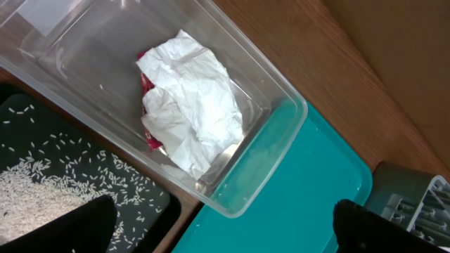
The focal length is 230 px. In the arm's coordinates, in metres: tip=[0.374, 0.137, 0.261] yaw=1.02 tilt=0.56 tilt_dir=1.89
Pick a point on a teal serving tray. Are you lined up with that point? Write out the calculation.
Teal serving tray: at (322, 175)
Going straight down, the gripper lands at: (162, 146)
Error right in the picture: about 0.317 m
Error up in the picture: about -0.074 m
Picture right, in the arm's axes = (cos(yaw), sin(yaw)) = (cos(1.02), sin(1.02)) = (0.523, 0.852)
Picture up, in the arm's axes = (-sin(yaw), cos(yaw)) = (-0.852, 0.523)
Move = error right * picture right + error up * picture up = 0.317 * (0.523, 0.852) + (-0.074) * (-0.852, 0.523) = (0.229, 0.231) m
Target = tip + move = (0.374, 0.137) + (0.229, 0.231) = (0.603, 0.368) m
Distance to move = sqrt(0.229^2 + 0.231^2) = 0.325 m
Lined up (within 0.02 m)? 0.325 >= 0.02, so no
